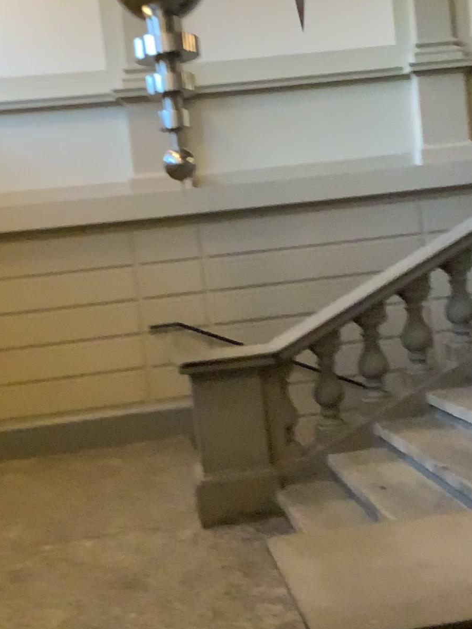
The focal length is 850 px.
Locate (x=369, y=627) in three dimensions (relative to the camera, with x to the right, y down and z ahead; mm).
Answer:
(216, 507, 1386)

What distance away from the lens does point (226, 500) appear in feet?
16.0

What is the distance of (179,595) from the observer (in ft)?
12.9

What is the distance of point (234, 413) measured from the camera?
4.96 metres

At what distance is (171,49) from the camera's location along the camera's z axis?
4691 mm

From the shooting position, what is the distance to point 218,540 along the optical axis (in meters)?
4.63

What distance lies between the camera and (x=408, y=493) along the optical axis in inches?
164

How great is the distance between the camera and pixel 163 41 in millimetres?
4663

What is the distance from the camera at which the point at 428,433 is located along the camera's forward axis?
487cm

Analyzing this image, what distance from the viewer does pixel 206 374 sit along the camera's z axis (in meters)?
4.94
